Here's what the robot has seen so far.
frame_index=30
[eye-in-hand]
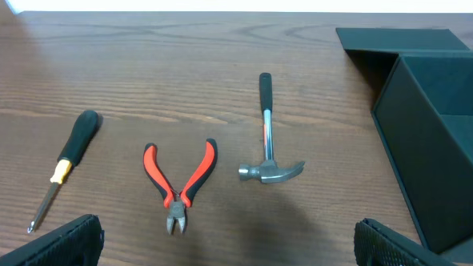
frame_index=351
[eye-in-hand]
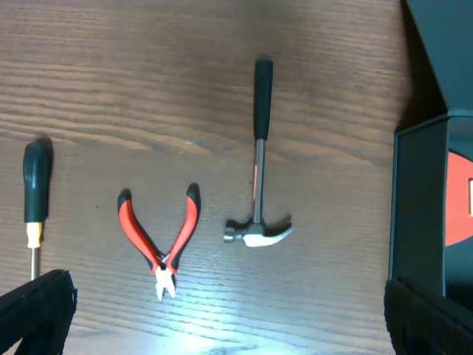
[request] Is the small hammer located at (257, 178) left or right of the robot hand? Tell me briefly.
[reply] Confirmed: right.
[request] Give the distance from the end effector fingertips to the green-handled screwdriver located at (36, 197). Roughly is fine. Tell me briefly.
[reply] About 0.28 meters from the green-handled screwdriver located at (36, 197).
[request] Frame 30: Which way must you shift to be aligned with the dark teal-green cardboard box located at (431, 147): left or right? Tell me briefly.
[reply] Looks like right.
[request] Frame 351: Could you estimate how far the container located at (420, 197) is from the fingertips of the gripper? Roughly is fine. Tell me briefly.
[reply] About 0.23 meters straight-line.
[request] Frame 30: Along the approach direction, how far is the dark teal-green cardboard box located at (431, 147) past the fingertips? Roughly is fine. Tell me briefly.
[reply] Close to 0.12 meters.
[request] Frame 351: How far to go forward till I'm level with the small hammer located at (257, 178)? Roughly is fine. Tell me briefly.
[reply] About 0.21 meters, forward only.
